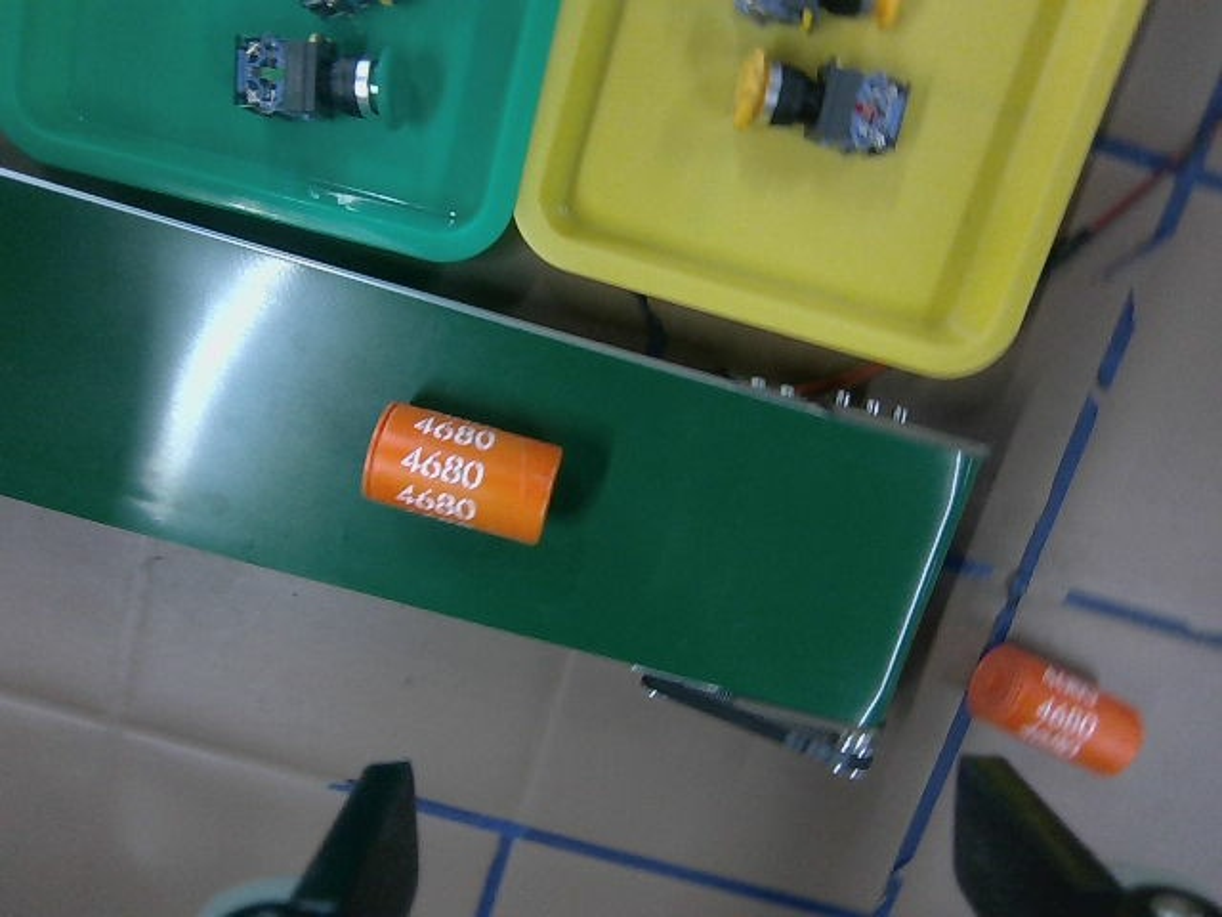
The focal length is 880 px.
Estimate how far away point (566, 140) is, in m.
0.443
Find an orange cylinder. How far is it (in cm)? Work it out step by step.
Pixel: (440, 467)
Edges: (369, 447), (551, 496)
Size in pixels = sqrt((551 - 369)^2 + (496 - 447)^2) = 188 px
Physical size: about 8.3 cm
Depth = focal length * physical size / size in pixels = 880 * 8.3 / 188 = 38.9 cm
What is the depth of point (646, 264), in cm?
44.3
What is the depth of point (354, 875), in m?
0.111
